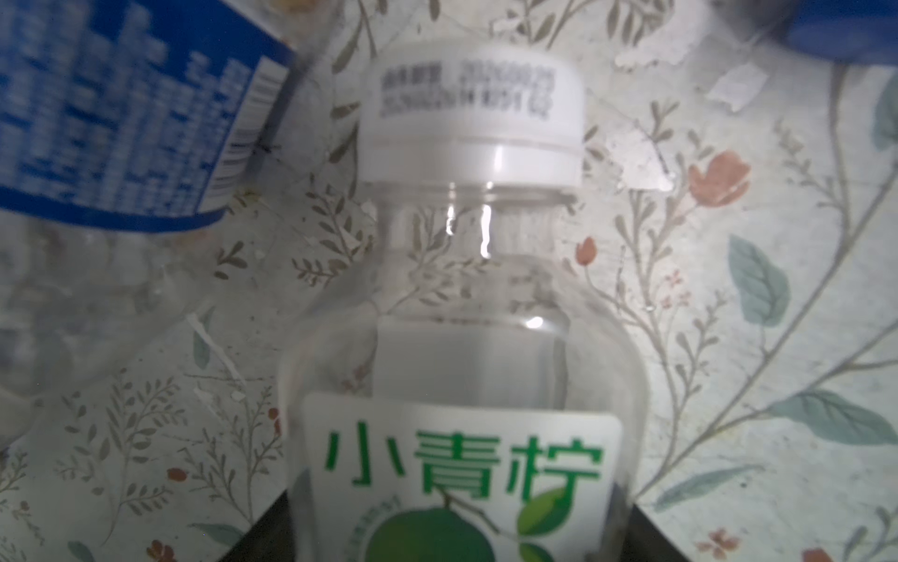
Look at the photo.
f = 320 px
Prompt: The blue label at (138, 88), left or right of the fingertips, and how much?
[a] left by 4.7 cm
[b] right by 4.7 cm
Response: a

